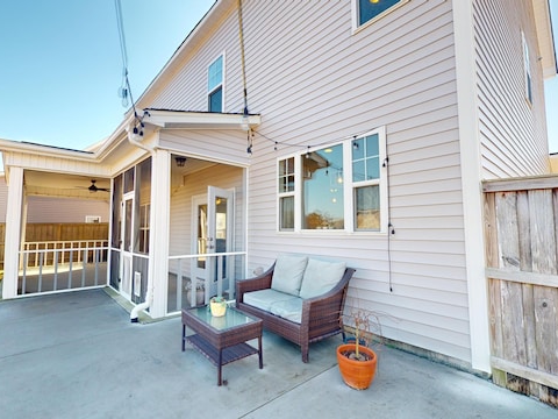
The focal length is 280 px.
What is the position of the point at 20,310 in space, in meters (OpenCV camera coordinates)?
(-4.58, 1.78, 4.72)

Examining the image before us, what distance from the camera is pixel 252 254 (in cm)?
556

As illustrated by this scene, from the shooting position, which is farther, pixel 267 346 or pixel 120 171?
pixel 120 171

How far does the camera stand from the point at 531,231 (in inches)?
105

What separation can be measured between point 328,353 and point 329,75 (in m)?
4.00

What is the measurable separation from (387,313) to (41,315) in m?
5.41

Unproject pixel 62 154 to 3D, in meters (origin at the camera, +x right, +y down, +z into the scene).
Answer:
(-4.61, -1.17, 5.71)

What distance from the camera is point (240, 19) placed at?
6.29 metres

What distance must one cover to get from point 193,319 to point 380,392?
199cm

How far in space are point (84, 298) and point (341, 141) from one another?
591 cm

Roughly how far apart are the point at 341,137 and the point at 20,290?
24.9 feet

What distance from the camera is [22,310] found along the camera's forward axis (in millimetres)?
4725

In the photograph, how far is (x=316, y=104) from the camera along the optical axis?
463 centimetres

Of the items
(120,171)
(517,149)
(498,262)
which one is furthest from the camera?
(120,171)

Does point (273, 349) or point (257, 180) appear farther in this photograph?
point (257, 180)

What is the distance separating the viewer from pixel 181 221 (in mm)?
8279

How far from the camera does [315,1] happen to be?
188 inches

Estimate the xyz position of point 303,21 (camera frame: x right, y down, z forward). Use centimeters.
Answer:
(43, -330, 496)

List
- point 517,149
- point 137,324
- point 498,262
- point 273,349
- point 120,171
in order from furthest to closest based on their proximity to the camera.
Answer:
point 120,171 > point 517,149 > point 137,324 > point 273,349 > point 498,262

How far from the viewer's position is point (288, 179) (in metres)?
4.99

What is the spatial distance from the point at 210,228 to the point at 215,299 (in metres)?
2.49

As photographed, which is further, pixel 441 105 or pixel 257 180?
pixel 257 180

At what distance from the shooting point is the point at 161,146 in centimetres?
422
